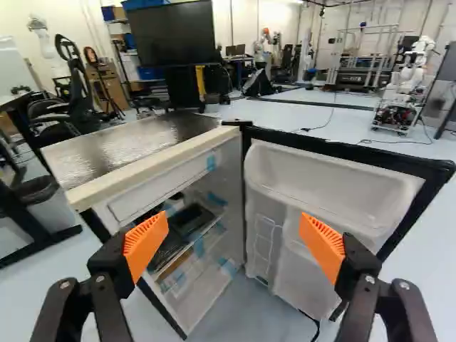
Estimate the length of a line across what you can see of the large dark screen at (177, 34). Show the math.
True span ≈ 155.1 cm
Endpoints: (134, 39), (213, 30)
Span in the image = sqrt((213 - 134)^2 + (39 - 30)^2) = 80 px
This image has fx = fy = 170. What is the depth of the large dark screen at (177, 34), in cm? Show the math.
Distance from the camera = focal length * true span / span in the image = 170 * 155.1 / 80 = 329.6 cm
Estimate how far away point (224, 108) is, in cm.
408.9
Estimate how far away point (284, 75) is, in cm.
717.6
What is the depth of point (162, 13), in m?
3.03
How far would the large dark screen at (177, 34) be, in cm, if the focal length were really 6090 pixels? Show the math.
Distance from the camera = focal length * true span / span in the image = 6090 * 155.1 / 80 = 11807.0 cm
